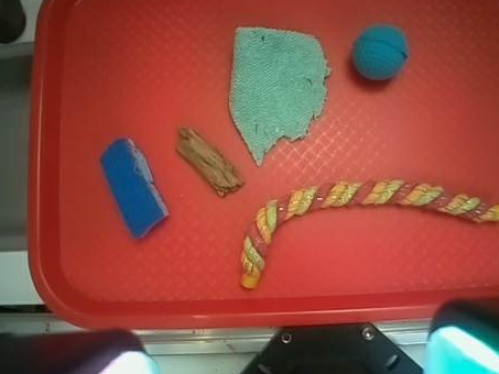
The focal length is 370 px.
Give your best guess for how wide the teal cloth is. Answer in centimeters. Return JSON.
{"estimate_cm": 7.3}

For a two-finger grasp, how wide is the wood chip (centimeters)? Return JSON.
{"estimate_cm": 2.3}

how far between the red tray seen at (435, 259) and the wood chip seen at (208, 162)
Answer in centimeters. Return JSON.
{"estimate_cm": 18.3}

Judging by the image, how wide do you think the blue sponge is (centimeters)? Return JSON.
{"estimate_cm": 3.0}

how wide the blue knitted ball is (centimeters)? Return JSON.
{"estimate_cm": 3.9}

